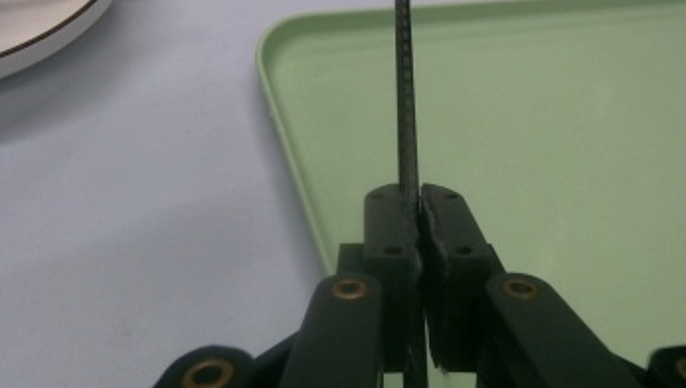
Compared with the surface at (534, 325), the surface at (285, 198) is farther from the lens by 12.6 cm.
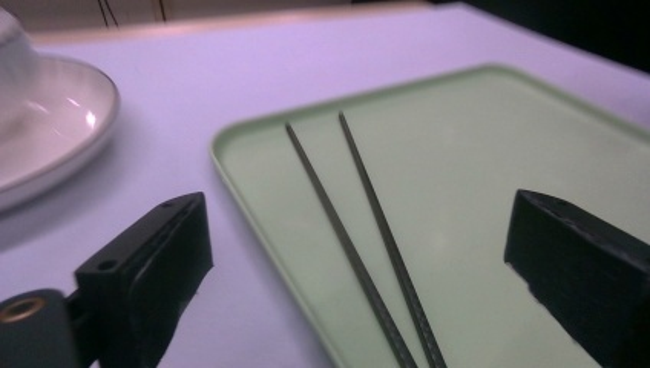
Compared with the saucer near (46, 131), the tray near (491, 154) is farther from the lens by 5.0 cm.
